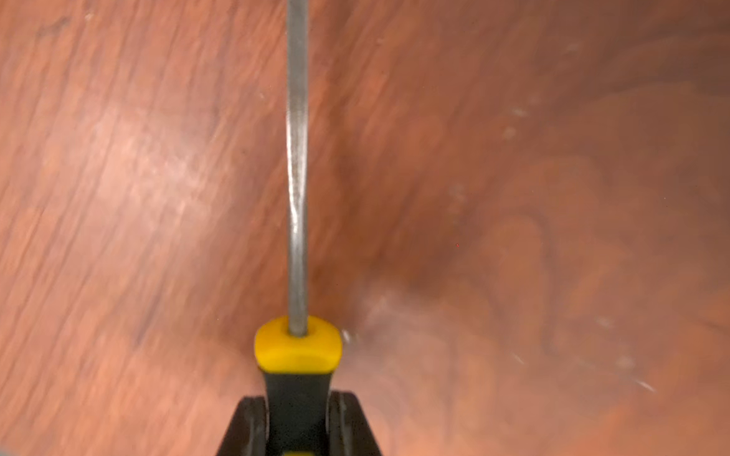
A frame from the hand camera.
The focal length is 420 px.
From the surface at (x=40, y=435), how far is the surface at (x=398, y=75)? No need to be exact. They're about 133 millimetres apart.
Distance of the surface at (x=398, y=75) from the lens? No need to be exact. Roughly 90 millimetres.
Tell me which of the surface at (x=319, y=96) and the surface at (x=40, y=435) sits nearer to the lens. The closer one is the surface at (x=319, y=96).
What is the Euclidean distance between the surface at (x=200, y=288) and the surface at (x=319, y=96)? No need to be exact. Around 53 millimetres.
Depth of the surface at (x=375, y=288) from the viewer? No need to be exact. About 107 millimetres.
